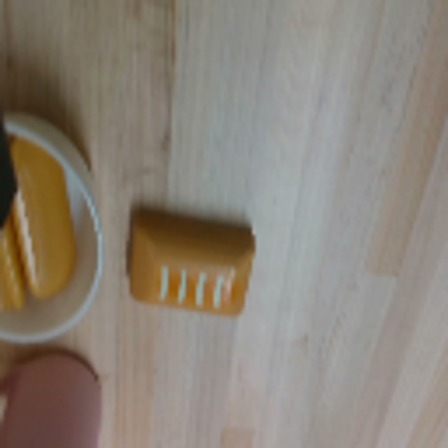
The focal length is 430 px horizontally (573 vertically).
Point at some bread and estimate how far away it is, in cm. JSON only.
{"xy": [194, 264], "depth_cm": 32.4}
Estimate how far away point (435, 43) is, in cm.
29.3
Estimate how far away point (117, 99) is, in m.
0.294
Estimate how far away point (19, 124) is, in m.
0.266
